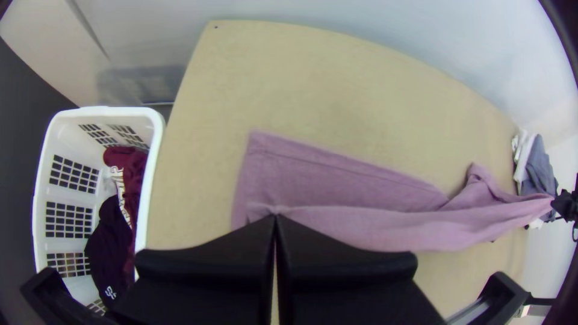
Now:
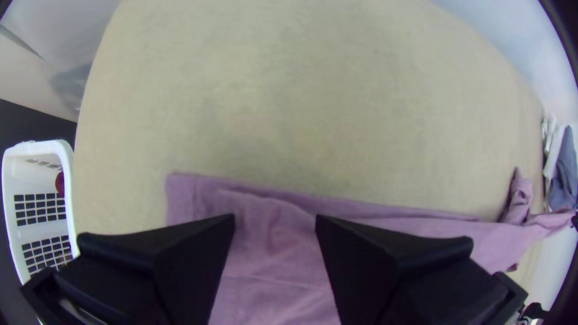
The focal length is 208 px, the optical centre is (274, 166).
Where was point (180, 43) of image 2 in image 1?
[258, 71]
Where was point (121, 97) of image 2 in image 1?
[219, 91]
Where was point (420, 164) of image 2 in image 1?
[383, 145]
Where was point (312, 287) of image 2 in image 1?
[324, 203]
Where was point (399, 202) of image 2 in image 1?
[371, 162]
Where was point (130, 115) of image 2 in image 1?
[226, 102]
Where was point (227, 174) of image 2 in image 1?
[283, 137]
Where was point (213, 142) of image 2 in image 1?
[277, 122]
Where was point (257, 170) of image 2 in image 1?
[298, 136]
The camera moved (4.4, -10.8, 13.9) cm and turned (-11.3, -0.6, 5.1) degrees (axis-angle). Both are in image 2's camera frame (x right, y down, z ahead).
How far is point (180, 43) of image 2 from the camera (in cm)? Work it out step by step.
Match in image 1: (258, 71)
Lens distortion: too large to triangulate
Depth ≈ 15.4 cm
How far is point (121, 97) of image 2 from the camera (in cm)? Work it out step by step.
Match in image 1: (219, 91)
Lens distortion: too large to triangulate
Depth ≈ 15.0 cm
